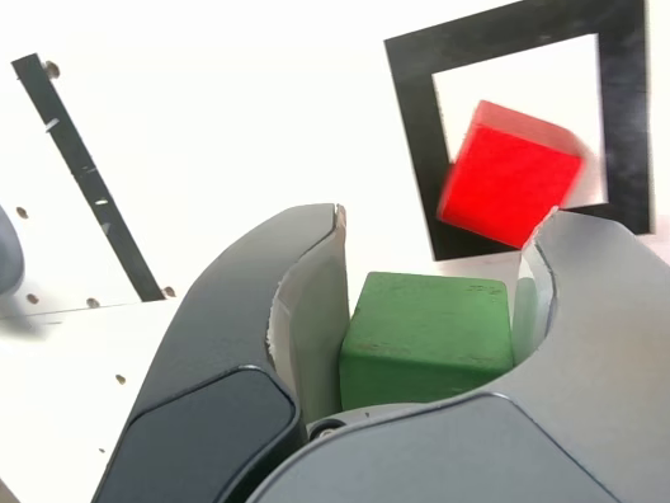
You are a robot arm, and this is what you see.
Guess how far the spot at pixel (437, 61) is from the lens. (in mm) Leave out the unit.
203
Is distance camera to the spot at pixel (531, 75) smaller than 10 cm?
no
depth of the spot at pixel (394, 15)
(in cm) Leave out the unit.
19.9
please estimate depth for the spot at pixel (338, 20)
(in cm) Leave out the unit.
20.6
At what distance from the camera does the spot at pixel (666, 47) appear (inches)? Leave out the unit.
7.0
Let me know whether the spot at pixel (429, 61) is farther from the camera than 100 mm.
yes
